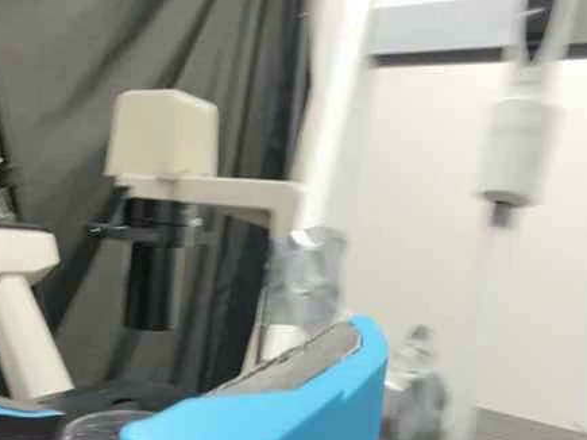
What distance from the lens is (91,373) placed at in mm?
1135

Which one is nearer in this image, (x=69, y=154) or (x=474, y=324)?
(x=474, y=324)

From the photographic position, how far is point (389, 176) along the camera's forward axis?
3.985 feet

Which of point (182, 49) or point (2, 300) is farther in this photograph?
point (182, 49)

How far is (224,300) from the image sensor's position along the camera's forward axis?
1.30 meters

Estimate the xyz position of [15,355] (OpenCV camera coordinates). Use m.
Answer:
(-0.265, 0.130, 0.555)

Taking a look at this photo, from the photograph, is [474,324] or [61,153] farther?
[61,153]

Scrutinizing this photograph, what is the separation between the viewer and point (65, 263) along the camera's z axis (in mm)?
1038

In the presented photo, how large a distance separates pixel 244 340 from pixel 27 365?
0.74 meters

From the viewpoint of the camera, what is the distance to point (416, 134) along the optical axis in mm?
1196

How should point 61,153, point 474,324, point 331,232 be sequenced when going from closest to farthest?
point 474,324
point 331,232
point 61,153

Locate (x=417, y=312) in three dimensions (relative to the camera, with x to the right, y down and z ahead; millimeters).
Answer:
(244, 182, 1148)

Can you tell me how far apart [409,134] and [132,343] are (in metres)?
0.71

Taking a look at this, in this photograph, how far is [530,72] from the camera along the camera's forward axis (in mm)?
330

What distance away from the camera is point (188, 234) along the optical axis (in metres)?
0.49

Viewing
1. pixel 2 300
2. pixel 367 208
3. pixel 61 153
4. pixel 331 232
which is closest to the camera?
pixel 331 232

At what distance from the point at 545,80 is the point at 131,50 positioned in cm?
91.6

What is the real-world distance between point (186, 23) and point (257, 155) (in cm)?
36.1

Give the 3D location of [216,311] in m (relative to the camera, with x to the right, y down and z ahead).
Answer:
(-0.173, 0.205, 1.305)

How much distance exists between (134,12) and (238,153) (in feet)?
1.32

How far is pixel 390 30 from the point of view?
411 mm

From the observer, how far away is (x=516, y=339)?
1.08 meters

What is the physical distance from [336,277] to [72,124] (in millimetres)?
753
